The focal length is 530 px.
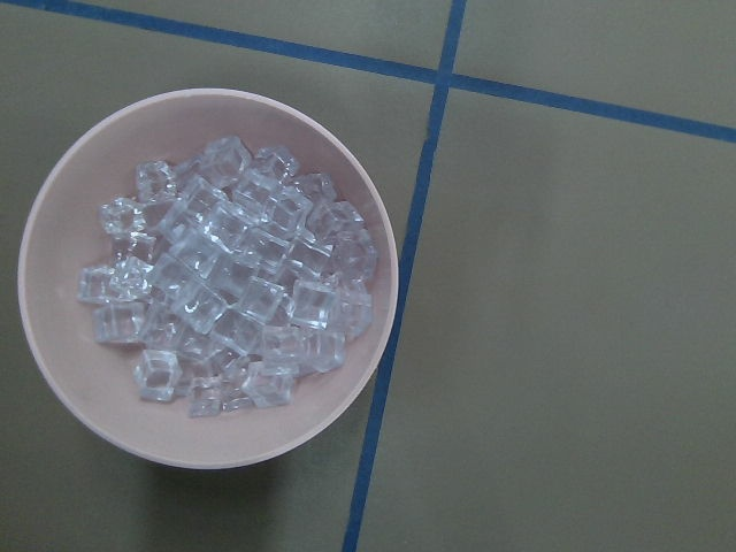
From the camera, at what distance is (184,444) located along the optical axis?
299mm

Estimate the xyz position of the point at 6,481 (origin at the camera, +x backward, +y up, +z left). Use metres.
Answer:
(-0.378, -0.148, 0.259)

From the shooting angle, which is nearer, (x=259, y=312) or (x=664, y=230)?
(x=259, y=312)

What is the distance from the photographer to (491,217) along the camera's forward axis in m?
0.377

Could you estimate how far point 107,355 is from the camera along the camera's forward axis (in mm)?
325

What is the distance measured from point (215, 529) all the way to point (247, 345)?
15.1 cm

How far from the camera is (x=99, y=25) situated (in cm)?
37.8

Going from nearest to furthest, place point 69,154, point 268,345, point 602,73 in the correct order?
point 69,154 < point 268,345 < point 602,73

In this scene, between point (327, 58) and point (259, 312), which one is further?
point (327, 58)

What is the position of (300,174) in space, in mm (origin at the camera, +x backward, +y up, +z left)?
(-335, 63, 43)

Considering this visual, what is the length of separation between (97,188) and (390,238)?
17.6 centimetres

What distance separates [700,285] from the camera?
0.377 metres

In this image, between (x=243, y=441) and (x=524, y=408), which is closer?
(x=243, y=441)

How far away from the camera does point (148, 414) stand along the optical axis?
0.315 m

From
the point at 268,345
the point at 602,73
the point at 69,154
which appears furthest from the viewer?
the point at 602,73

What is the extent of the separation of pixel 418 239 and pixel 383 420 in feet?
0.428

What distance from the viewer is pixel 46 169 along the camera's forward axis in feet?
1.244

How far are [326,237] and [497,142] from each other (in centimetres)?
14.7

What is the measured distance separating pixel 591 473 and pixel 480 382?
0.102 metres

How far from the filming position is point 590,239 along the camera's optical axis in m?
0.377

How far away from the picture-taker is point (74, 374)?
29.7 centimetres

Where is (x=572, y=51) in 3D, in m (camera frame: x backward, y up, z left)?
(-0.377, 0.158, -0.144)

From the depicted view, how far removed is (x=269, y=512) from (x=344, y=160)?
0.253 meters
